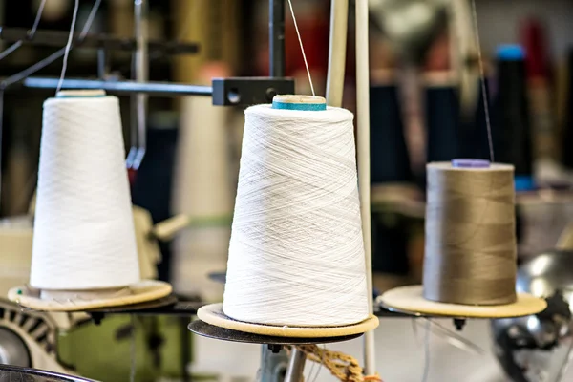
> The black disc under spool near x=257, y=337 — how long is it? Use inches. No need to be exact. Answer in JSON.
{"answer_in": 5}
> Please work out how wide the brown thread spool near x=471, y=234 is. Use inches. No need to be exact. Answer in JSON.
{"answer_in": 3}
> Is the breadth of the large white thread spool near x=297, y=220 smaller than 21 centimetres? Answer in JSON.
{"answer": true}
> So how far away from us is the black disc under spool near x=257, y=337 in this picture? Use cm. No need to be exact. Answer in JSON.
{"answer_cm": 123}
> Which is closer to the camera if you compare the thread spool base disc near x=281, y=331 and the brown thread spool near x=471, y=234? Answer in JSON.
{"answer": "thread spool base disc"}
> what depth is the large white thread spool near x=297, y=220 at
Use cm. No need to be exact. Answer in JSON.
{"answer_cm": 123}
